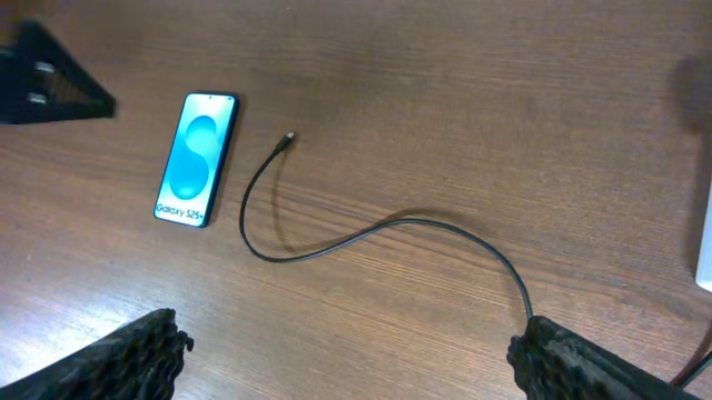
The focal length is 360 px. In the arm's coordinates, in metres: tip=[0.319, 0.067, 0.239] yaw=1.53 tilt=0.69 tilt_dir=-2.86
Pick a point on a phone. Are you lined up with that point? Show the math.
Phone: at (206, 122)
Going straight down, the gripper lands at: (425, 295)
Gap right in the image ≈ -0.247 m
Gap up in the image ≈ 0.195 m
Image right, in the arm's axes = (cos(yaw), sin(yaw)) = (cos(1.53), sin(1.53)) = (0.041, 0.999)
Image up, in the arm's axes = (-sin(yaw), cos(yaw)) = (-0.999, 0.041)
Move = gap right × image right + gap up × image up = -0.247 × (0.041, 0.999) + 0.195 × (-0.999, 0.041) = (-0.205, -0.239) m
New position = tip + move = (0.319, 0.067) + (-0.205, -0.239) = (0.114, -0.172) m
Length of the move = √((-0.205)² + (-0.239)²) = 0.315 m
Lined up (within 0.02 m)? 0.315 ≥ 0.02, so no
